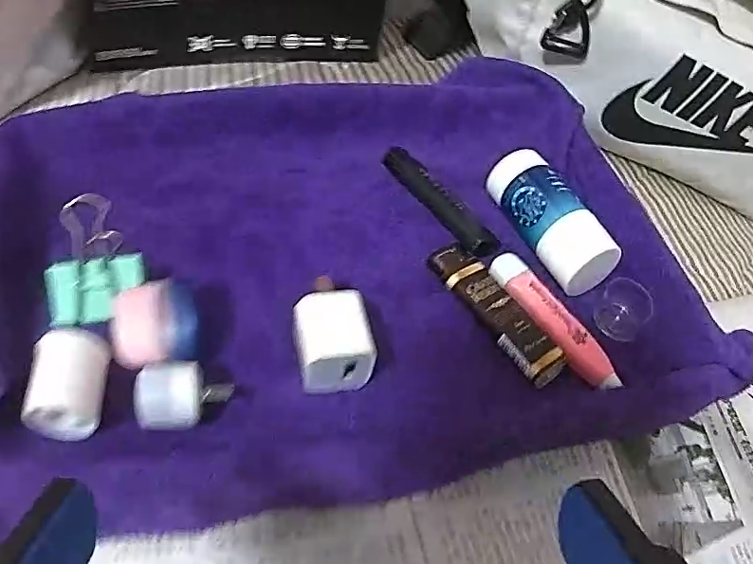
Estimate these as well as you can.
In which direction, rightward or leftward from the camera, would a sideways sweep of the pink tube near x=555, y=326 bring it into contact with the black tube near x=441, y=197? leftward
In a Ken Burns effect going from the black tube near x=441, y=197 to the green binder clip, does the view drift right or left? left
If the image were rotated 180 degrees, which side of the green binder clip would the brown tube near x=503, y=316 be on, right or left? left
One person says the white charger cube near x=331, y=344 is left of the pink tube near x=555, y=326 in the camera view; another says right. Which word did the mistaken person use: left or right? right
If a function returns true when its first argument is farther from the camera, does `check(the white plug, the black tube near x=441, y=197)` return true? no
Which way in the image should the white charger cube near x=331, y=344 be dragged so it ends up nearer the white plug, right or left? left
